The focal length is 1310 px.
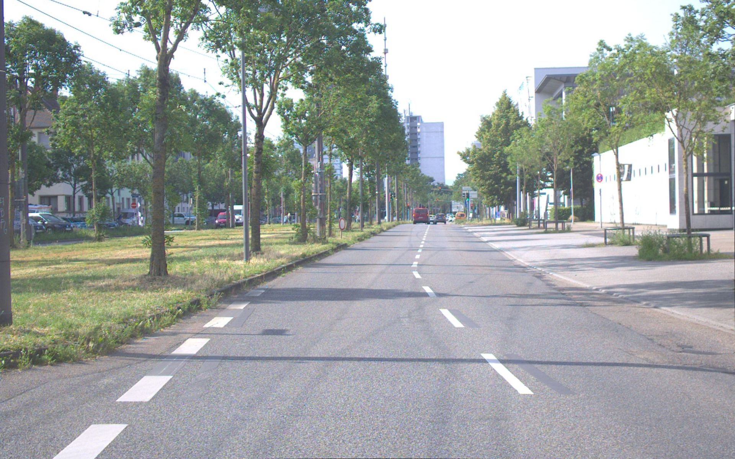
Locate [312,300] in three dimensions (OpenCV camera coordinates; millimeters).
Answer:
(-923, 1314, 23050)

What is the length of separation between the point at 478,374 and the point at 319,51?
87.4 ft

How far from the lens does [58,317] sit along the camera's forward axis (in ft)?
56.3

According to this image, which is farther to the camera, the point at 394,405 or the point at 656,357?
the point at 656,357

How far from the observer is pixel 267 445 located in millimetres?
8828

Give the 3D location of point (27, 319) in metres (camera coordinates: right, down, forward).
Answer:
(-4.25, 1.19, 16.48)

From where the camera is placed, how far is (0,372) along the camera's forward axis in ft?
38.7

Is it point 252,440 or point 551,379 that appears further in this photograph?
point 551,379

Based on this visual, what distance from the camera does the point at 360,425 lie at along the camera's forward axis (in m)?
9.53

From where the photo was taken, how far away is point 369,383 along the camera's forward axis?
11.9 meters

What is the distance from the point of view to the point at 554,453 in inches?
336

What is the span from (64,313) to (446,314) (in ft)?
19.2

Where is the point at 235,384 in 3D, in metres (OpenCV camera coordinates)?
(-1.18, 1.45, 11.95)

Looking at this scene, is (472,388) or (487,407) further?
(472,388)

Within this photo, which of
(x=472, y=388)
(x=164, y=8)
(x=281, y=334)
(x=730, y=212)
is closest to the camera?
(x=472, y=388)

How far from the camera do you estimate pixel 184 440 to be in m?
8.92

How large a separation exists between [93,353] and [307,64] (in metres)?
21.9

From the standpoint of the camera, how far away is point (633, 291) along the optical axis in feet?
82.5

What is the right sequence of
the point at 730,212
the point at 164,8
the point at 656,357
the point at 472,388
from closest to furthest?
the point at 472,388, the point at 656,357, the point at 164,8, the point at 730,212

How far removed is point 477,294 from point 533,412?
47.9 ft

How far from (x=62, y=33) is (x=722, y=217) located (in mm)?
29695

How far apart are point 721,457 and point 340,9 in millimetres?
25850

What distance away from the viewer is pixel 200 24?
23.2 metres
